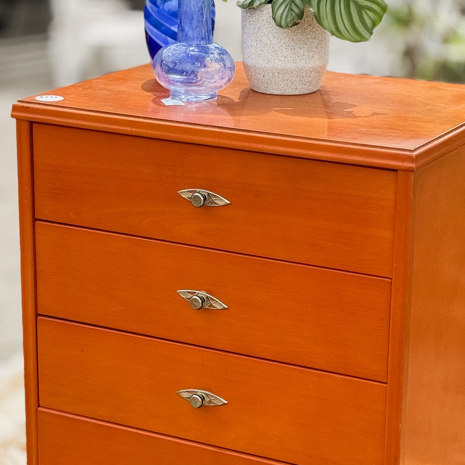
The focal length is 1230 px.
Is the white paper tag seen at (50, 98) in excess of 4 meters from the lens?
Nope.
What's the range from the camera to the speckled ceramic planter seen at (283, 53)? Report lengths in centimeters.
184.5 centimeters.
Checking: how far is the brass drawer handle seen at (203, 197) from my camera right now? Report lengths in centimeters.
169.1 centimeters.
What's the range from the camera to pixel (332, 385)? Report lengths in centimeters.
168.7 centimeters.
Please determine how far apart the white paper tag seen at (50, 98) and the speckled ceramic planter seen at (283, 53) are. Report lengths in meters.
0.355 meters.
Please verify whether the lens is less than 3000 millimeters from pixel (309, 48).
Yep.
